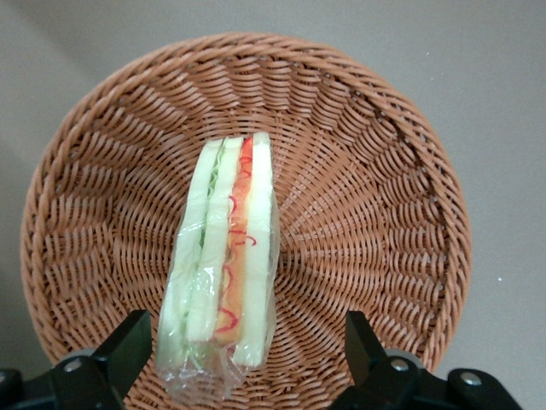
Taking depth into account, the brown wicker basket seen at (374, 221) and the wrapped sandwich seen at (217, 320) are 0.154 meters apart.
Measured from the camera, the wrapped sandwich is 0.147 meters away.
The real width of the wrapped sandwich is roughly 0.054 meters.
